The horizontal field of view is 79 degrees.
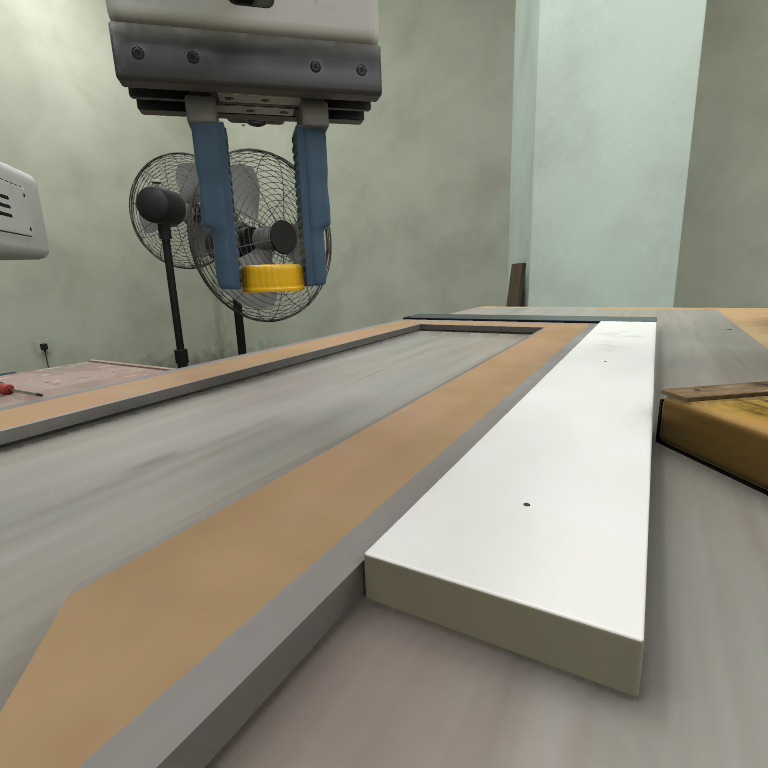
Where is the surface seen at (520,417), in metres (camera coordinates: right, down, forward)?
(0.057, 0.014, 0.195)

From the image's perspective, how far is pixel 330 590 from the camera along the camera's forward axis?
9.6 cm

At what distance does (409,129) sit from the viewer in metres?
2.885

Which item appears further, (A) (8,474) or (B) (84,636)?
(A) (8,474)

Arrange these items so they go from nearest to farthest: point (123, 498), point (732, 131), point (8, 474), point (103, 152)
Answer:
point (123, 498) → point (8, 474) → point (732, 131) → point (103, 152)

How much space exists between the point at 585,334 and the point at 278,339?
3525 millimetres

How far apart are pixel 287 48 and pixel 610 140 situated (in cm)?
137.5

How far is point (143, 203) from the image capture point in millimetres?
1498

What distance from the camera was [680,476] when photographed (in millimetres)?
163

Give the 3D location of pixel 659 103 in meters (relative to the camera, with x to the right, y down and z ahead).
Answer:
(0.717, -0.730, 1.212)

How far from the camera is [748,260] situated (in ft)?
7.254

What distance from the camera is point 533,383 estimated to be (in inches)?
10.40

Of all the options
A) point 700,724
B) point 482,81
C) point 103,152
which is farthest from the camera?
point 103,152

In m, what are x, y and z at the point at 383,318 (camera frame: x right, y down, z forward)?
(-0.004, -0.460, 3.267)

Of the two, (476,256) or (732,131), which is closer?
(732,131)

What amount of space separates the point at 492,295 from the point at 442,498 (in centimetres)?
285.8

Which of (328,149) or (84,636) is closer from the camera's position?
(84,636)

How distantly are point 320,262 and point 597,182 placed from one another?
1.356 metres

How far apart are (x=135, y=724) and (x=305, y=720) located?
26 mm

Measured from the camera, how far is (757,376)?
0.986 ft

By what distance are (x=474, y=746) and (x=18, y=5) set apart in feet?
13.186

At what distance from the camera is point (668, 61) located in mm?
1185

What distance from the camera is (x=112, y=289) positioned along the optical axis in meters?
3.271
